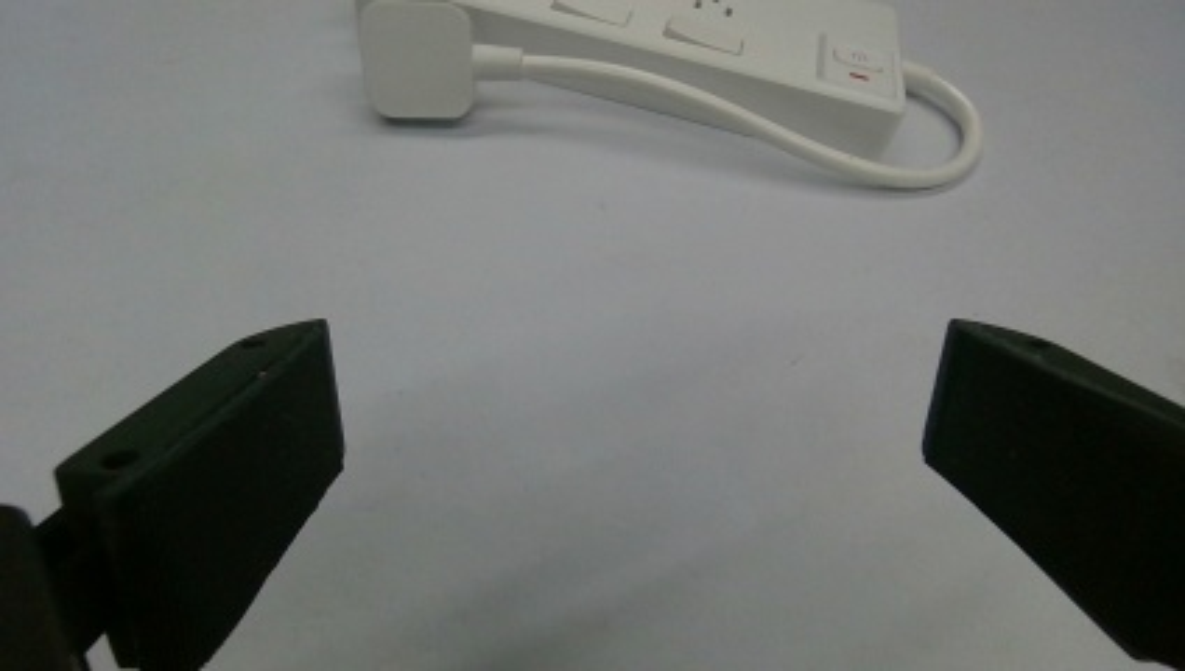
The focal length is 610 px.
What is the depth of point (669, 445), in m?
0.152
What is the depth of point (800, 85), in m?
0.217
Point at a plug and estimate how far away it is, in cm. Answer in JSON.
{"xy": [417, 57], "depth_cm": 20.0}
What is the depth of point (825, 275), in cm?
19.4
